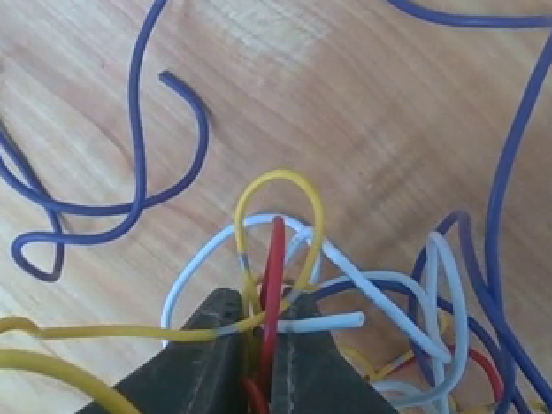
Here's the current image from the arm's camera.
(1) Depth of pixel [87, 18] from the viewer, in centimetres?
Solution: 15.5 cm
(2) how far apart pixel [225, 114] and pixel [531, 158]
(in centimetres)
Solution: 6.1 cm
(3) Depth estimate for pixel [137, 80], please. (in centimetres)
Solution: 15.7 cm
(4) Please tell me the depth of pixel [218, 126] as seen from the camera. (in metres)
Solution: 0.157 m
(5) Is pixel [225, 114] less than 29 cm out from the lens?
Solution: yes
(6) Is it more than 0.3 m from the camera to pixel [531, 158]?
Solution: no
